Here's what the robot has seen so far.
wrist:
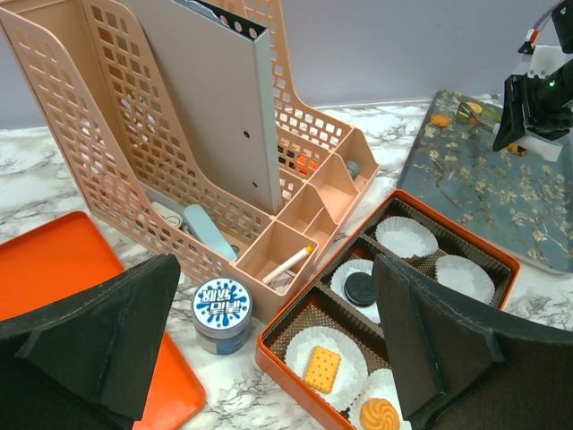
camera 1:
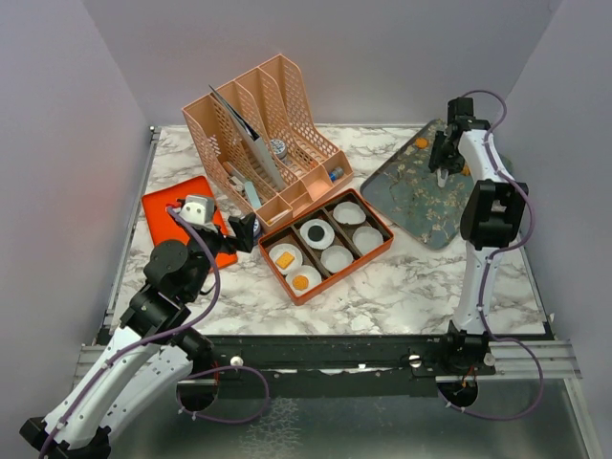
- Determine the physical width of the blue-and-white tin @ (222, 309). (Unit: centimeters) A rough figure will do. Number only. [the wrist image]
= 6
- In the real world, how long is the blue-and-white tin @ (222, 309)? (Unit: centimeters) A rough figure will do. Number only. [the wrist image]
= 9
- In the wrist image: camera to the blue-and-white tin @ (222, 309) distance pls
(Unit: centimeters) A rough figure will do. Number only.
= 37
